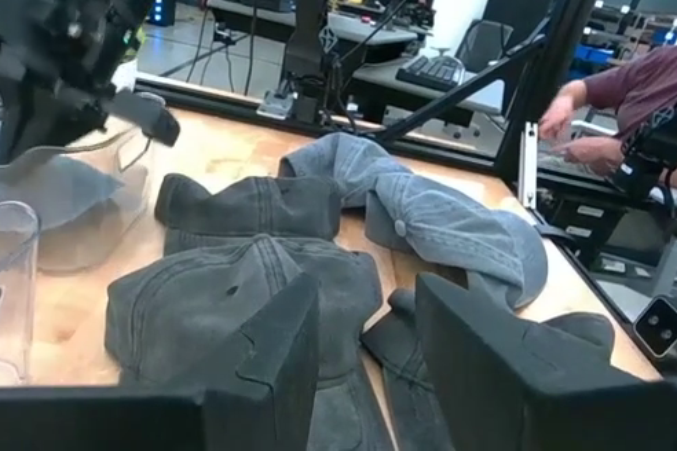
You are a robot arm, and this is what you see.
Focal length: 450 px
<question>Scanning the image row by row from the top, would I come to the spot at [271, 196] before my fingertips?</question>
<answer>Yes</answer>
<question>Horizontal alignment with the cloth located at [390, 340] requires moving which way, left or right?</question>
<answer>right</answer>
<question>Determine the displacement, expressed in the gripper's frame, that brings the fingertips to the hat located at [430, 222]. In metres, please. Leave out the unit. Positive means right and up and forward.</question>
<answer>[0.087, -0.095, 0.280]</answer>
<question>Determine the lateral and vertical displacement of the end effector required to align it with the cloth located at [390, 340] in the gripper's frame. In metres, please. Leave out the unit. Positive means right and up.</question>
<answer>[0.038, -0.140]</answer>
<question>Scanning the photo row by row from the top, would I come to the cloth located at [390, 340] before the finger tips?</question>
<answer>No</answer>
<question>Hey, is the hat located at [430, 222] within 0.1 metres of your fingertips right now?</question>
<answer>No</answer>
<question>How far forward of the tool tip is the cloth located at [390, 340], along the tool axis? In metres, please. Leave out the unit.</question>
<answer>0.168</answer>
